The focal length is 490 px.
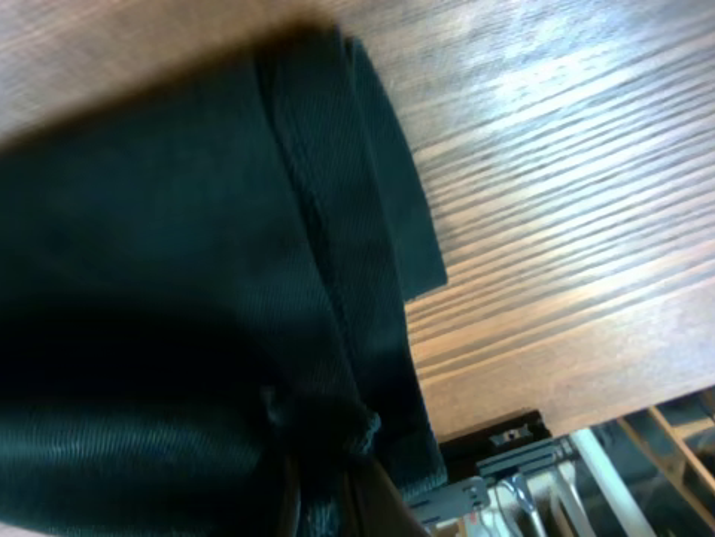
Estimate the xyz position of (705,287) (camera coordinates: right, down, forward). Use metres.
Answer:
(0.179, 0.010, 0.260)

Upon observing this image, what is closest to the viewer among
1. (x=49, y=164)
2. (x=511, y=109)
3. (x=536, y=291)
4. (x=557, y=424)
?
(x=49, y=164)

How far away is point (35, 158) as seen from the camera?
131 millimetres

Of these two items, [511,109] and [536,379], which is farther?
[536,379]

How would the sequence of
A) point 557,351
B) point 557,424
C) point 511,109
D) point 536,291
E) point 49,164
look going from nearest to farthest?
point 49,164 < point 511,109 < point 536,291 < point 557,351 < point 557,424

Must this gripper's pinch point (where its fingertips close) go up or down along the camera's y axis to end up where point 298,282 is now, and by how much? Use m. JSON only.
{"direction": "up", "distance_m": 0.030}

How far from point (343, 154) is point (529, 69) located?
0.213 ft

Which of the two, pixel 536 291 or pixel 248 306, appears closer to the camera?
pixel 248 306

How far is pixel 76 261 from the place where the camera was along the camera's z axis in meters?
0.151

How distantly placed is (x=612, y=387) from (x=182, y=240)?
290 mm

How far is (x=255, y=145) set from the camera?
13.3 centimetres

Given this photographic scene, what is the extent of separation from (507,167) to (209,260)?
0.355 feet

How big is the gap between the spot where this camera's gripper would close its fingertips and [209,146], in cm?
8.6

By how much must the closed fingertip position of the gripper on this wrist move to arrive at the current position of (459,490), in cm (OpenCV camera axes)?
(7.2, 10.8, 22.1)

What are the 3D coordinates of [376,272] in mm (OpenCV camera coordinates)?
(6, 1, 157)

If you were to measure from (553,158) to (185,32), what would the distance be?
0.423ft

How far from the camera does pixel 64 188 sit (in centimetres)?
13.7

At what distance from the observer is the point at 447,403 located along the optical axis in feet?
0.946

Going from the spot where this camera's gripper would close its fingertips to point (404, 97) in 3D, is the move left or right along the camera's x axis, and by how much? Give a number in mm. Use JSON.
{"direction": "right", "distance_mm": 20}

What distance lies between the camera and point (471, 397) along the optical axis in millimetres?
289

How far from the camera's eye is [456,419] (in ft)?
1.001

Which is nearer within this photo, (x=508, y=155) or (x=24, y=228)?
(x=24, y=228)

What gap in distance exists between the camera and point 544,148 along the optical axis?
0.173m

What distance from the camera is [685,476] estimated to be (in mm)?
2201

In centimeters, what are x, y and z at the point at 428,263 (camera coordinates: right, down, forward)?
(2.6, -0.2, 18.1)

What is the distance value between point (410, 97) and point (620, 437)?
270.1cm

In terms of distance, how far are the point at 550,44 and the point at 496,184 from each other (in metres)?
0.049
